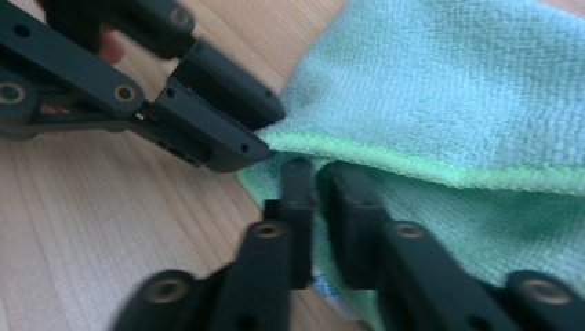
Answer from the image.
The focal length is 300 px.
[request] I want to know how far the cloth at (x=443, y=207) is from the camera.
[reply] about 3.6 inches
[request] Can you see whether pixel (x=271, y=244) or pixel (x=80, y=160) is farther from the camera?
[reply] pixel (x=80, y=160)
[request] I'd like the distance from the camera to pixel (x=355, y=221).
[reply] about 2.7 inches
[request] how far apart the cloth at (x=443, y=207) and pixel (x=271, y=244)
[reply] about 2.4 inches
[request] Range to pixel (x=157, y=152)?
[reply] about 5.1 inches
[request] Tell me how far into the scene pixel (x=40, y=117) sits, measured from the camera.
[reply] about 2.8 inches
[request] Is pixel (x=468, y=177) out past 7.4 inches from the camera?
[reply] nope
